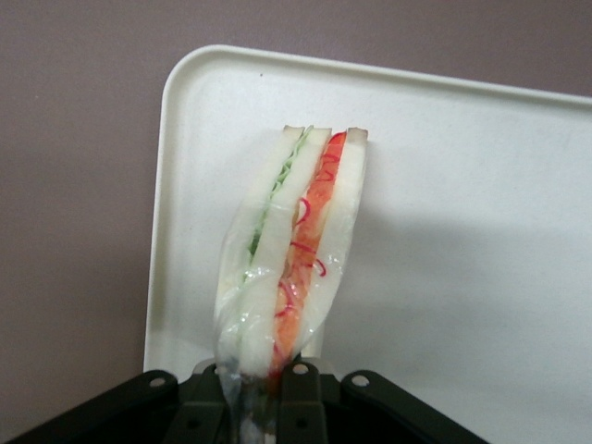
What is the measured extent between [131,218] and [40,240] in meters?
0.07

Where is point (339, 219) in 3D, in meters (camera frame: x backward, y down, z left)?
(-0.167, -0.003, -0.019)

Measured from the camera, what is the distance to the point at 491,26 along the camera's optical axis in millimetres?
197

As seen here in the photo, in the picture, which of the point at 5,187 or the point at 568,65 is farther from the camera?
the point at 5,187

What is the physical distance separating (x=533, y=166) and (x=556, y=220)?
0.04 meters

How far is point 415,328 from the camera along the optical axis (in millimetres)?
232

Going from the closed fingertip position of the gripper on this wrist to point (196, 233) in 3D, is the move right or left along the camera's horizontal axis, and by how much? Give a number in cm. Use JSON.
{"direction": "left", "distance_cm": 5.4}

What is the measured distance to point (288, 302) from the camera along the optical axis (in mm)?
143

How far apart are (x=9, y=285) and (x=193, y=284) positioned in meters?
0.14

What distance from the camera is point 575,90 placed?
19.9cm

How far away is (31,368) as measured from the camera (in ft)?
0.88

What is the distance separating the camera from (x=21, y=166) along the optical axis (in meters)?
0.24

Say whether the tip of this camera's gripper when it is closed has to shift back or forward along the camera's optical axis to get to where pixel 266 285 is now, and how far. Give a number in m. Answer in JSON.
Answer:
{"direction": "back", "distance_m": 0.019}

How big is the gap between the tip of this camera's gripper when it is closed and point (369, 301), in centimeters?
8.9

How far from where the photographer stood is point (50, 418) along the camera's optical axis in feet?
0.90

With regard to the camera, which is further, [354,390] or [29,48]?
[29,48]

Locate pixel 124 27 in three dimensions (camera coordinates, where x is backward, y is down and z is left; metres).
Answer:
(-0.215, -0.121, 0.105)

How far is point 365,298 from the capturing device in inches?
9.11

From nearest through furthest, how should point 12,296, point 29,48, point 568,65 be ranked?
point 568,65 → point 29,48 → point 12,296

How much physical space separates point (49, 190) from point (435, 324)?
10.64 inches

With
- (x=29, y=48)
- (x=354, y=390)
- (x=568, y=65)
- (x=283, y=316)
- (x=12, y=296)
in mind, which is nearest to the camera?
(x=354, y=390)

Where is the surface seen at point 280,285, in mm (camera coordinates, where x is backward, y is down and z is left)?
(-146, 24, 7)

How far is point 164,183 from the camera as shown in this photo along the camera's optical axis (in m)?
0.22

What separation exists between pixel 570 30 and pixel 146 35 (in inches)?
9.45

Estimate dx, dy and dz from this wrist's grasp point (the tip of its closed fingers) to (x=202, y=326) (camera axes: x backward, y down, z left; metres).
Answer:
(-0.081, 0.015, 0.054)

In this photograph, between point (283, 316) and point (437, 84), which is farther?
point (437, 84)

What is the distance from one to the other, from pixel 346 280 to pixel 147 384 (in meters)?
0.15
